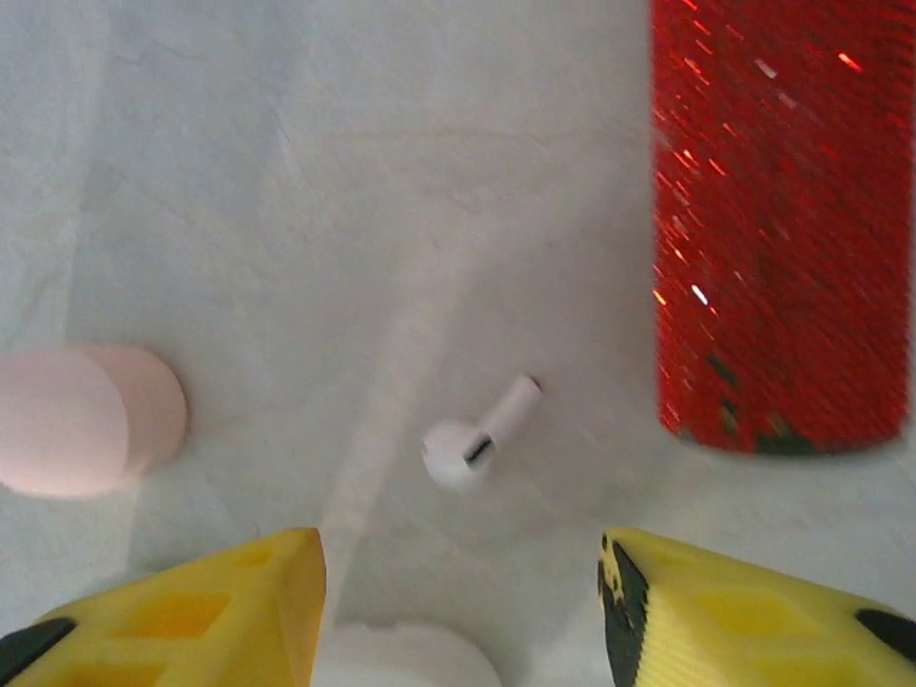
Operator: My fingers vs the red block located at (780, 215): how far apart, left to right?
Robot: right by 4.7 centimetres
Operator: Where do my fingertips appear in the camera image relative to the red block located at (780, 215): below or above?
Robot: below
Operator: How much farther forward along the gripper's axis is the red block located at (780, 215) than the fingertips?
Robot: around 1.4 centimetres
